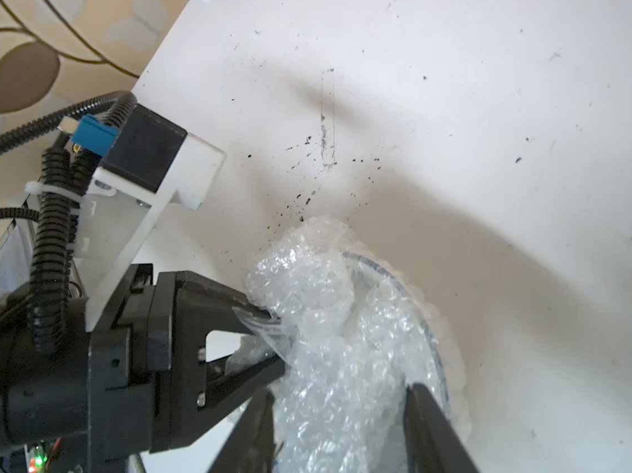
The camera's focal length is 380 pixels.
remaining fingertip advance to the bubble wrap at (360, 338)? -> Roughly 2.4 inches.
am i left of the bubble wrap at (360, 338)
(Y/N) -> Y
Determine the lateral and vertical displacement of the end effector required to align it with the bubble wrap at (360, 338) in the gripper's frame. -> Right by 0.5 inches, then down by 1.6 inches.
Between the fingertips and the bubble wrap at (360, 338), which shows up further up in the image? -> The bubble wrap at (360, 338).
